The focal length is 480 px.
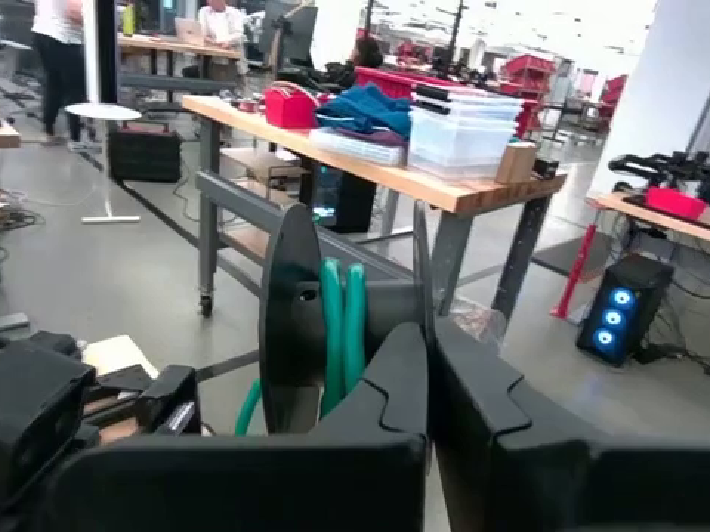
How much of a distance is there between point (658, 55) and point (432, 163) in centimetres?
370.6

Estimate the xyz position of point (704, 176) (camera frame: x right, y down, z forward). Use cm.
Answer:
(203.7, -52.1, 267.3)

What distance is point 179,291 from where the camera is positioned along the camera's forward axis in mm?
2538

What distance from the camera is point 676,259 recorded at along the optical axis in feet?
8.300

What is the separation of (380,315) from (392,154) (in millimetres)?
1217

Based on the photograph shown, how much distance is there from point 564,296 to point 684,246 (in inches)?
27.13

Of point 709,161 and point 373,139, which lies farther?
point 709,161

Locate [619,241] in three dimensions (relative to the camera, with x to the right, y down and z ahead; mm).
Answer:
(1598, -149, 2816)

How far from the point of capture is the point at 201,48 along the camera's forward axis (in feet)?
15.157

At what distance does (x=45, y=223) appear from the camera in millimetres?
3077

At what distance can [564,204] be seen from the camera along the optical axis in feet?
15.761

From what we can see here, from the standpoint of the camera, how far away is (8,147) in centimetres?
188.4

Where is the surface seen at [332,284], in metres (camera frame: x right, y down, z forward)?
(-0.006, 0.005, 0.121)

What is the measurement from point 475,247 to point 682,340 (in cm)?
153.8

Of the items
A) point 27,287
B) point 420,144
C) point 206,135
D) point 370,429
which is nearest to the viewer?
point 370,429

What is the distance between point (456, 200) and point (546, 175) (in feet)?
1.673

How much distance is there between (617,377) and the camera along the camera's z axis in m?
2.331

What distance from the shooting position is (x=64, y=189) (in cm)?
365.1

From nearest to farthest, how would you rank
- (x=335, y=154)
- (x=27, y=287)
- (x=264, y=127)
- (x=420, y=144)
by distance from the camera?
(x=420, y=144) < (x=335, y=154) < (x=264, y=127) < (x=27, y=287)

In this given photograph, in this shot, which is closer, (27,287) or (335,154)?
(335,154)

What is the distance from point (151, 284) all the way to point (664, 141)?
4.005 metres

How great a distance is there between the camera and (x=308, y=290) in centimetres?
12.6

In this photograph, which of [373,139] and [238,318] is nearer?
[373,139]
